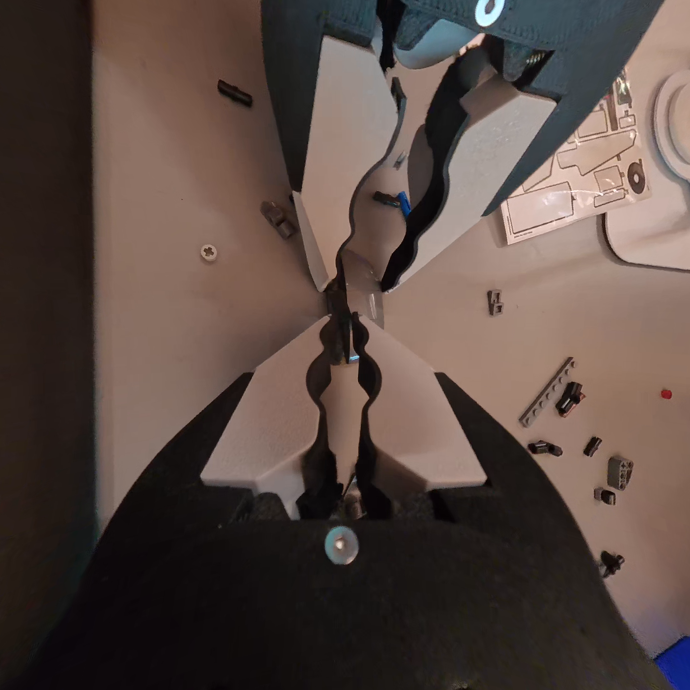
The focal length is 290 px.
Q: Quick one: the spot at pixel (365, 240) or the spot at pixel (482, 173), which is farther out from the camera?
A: the spot at pixel (365, 240)
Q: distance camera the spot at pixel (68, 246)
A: I'd say 0.122 m.
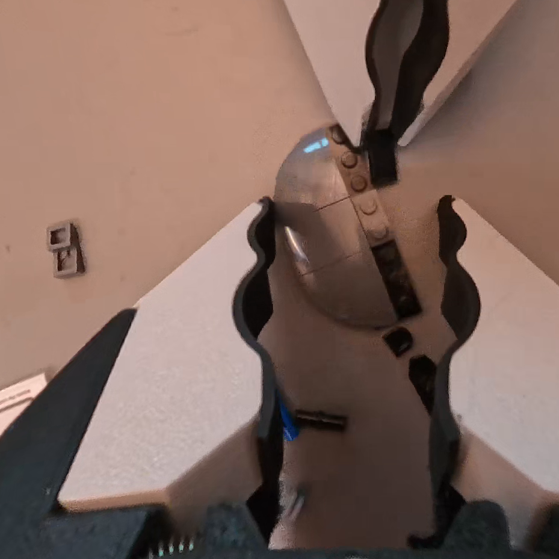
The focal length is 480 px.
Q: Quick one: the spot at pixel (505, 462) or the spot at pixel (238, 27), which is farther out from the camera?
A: the spot at pixel (238, 27)
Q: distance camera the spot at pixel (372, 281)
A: I'd say 0.148 m.
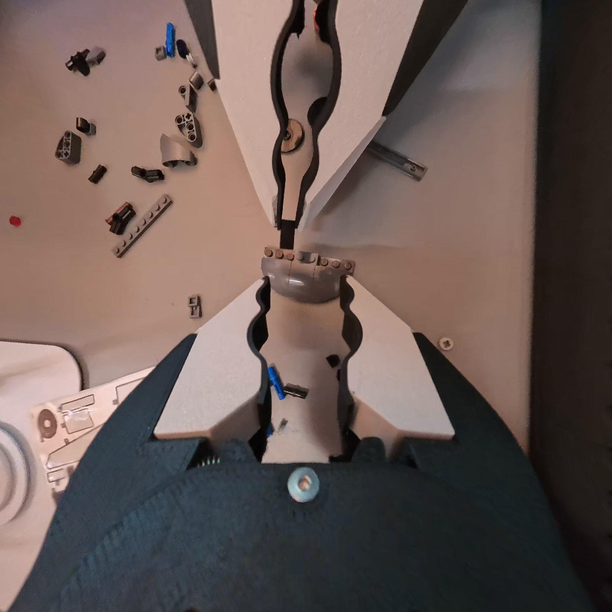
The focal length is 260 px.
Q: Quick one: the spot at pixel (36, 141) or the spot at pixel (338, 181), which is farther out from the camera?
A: the spot at pixel (36, 141)
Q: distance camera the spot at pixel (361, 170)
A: I'd say 0.176 m.
